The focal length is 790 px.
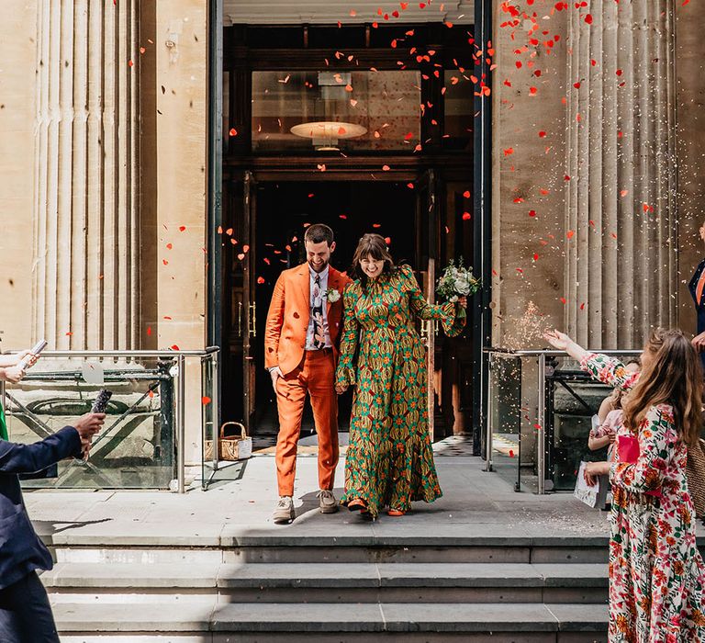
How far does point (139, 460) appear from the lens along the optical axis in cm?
658

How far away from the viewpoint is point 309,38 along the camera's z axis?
10039 millimetres

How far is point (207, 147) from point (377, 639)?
204 inches

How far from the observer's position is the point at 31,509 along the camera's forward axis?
586 centimetres

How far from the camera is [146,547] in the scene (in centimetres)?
512

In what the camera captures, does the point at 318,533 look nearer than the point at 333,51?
Yes

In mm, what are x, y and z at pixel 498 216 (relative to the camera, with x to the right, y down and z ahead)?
(1469, -1054, 7934)

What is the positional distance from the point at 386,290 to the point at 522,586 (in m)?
2.23

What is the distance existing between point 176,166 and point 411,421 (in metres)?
3.81

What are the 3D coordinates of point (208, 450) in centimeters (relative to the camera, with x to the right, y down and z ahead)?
(-134, 121, 739)

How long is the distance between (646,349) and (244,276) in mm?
6465

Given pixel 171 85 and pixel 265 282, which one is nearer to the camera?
pixel 171 85

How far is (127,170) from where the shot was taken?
7508mm

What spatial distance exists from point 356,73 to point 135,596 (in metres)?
7.31

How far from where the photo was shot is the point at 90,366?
500 cm

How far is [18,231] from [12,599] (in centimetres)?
541

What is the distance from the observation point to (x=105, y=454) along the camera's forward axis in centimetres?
661

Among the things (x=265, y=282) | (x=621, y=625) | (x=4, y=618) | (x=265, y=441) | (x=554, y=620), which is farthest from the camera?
(x=265, y=282)

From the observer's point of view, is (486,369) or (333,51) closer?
(486,369)

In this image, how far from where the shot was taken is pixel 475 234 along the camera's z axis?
8148mm

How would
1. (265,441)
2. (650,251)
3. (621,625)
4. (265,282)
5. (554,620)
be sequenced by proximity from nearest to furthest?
(621,625) < (554,620) < (650,251) < (265,441) < (265,282)

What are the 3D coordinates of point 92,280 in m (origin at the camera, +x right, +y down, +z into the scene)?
(-2.41, -0.38, 7.32)

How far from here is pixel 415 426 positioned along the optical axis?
5.76 metres
